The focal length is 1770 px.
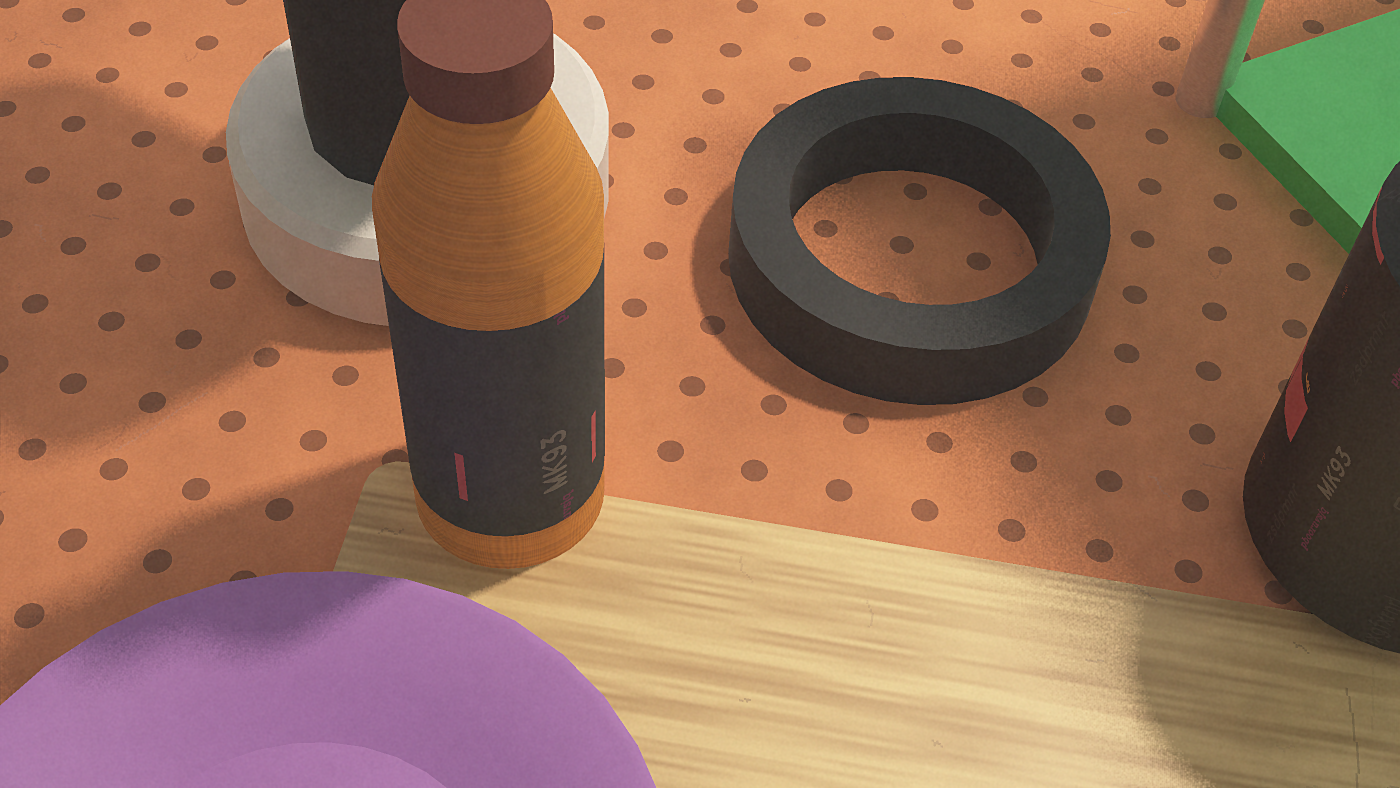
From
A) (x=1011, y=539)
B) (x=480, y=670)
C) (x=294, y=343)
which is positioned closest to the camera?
(x=480, y=670)

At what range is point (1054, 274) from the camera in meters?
0.491

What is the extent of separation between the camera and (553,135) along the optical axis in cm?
36.0

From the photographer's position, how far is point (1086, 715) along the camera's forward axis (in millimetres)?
433

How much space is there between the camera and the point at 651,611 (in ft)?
1.463

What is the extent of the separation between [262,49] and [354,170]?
0.110 metres

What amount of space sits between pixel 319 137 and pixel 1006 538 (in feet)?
0.706

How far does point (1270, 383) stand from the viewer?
0.501 metres

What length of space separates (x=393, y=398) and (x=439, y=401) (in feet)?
0.285

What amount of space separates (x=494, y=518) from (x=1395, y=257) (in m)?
0.215

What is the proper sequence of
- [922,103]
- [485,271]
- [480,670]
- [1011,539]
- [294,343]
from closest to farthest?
[485,271], [480,670], [1011,539], [294,343], [922,103]

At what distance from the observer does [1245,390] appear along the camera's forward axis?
1.638 ft

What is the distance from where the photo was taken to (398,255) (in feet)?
1.215

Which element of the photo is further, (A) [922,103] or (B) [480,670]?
(A) [922,103]

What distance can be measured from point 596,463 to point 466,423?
0.048 meters

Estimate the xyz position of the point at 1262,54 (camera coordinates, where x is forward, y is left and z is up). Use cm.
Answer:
(58.9, -18.7, 11.3)

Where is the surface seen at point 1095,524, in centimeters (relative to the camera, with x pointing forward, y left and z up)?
(46.9, -10.5, -3.5)

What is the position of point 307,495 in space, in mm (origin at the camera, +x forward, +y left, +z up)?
(464, 103, -27)

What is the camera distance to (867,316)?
479 mm

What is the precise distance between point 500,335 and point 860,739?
0.134 metres

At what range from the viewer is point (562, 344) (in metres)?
0.391

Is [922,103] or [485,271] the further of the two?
[922,103]
